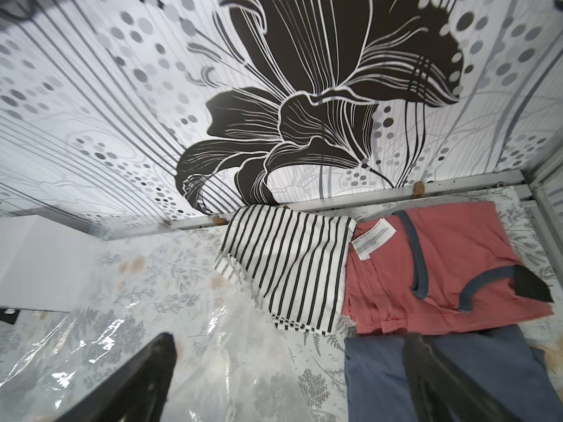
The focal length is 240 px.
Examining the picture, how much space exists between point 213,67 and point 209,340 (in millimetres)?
416

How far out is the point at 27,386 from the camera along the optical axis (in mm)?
522

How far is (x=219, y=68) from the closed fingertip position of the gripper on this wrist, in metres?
0.291

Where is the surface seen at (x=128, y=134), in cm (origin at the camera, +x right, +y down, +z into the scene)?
(-23.6, -11.1, 37.4)

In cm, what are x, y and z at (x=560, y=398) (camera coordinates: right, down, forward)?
(34.6, 21.7, 28.1)

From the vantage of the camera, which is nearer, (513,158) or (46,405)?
(513,158)

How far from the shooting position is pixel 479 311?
1.048ft

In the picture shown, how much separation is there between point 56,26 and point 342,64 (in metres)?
0.303

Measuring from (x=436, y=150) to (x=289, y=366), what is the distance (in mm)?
411

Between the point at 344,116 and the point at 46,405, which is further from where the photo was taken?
the point at 46,405

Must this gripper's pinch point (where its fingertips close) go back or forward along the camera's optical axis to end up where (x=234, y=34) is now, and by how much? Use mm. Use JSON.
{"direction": "forward", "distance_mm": 156}

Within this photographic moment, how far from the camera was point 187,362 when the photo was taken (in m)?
0.437

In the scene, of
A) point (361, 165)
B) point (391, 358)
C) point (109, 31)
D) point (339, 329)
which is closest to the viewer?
point (109, 31)

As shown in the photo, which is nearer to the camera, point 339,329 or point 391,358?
point 391,358

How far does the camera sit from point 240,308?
0.448 meters

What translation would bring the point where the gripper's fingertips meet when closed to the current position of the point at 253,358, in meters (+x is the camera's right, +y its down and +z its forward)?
(-0.050, 0.185, 0.310)

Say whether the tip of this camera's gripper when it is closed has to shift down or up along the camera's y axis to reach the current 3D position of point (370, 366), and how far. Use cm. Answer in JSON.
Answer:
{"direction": "down", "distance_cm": 15.4}

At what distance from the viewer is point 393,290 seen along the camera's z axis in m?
0.364

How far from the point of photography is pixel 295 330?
40.1 cm

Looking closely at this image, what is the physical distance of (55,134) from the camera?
377 millimetres

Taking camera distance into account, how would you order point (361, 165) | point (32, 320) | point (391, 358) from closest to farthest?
point (391, 358) → point (361, 165) → point (32, 320)

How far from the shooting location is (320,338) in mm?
389

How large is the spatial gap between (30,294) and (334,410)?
2.031 ft

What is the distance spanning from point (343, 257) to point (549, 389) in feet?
0.907

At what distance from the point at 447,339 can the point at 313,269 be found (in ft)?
0.692

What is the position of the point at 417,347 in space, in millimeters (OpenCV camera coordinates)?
(49, 46, 84)

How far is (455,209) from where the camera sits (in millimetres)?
373
